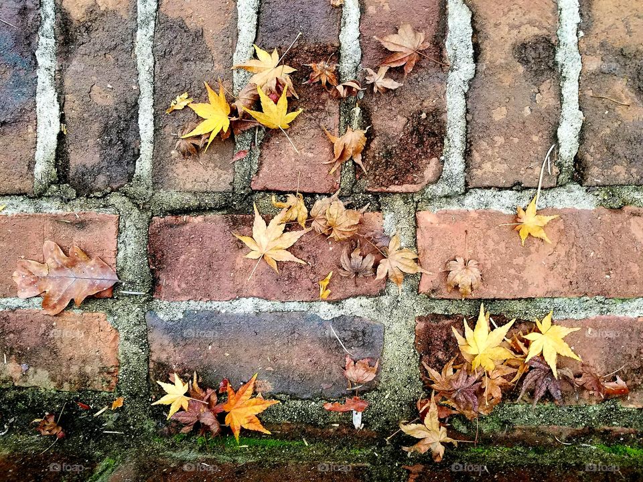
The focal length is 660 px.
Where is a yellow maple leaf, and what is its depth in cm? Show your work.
Location: (271, 240)
Opposite edges: (232, 233), (305, 262)
Span in pixels = √((305 - 232)² + (262 - 233)²) = 79 px
True span ≈ 6.6 cm
Depth = focal length · true span / span in pixels = 660 · 6.6 / 79 = 55.1 cm
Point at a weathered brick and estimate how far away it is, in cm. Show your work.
Location: (263, 349)
Opposite edges: (151, 345), (380, 353)
Span in pixels = √((380 - 151)² + (353 - 345)²) = 229 px
True span ≈ 19.5 cm
Depth = focal length · true span / span in pixels = 660 · 19.5 / 229 = 56.2 cm
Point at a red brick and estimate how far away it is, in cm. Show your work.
Location: (228, 269)
Opposite edges: (149, 255), (382, 281)
Span in pixels = √((382 - 149)² + (281 - 255)²) = 234 px
True span ≈ 19.8 cm
Depth = focal length · true span / span in pixels = 660 · 19.8 / 234 = 55.8 cm
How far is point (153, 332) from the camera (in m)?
0.564
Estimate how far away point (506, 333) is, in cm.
55.9
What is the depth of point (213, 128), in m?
0.556
